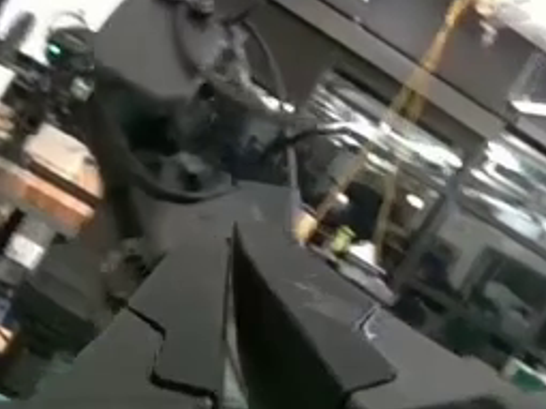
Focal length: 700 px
Estimate how far from the lens pixel (497, 251) is. (Unit: m) Reply in plain English. About 4.72 m.
Give me the depth of pixel (442, 37). (Unit: m) Reply in plain English. Its depth is about 4.25 m.
Estimate depth: pixel (476, 332). (Unit: m) Reply in plain English. Pixel (476, 332) sits about 4.78 m away.
What's the as-the-crow-flies distance from pixel (35, 206) to pixel (442, 37)? (Unit: m) Reply in plain English. About 3.30 m.
